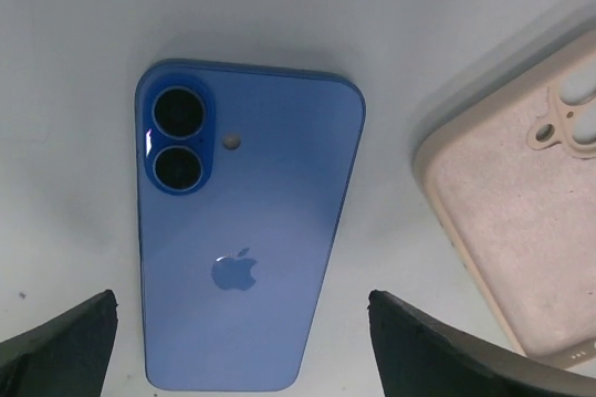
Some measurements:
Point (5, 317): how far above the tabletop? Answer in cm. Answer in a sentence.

Point (5, 317) is 0.0 centimeters above the tabletop.

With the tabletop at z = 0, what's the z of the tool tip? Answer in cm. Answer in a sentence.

To bring its tips level with the tabletop, the hand must descend 2.4 centimeters.

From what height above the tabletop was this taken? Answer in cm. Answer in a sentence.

The camera is 13.6 centimeters above the tabletop.

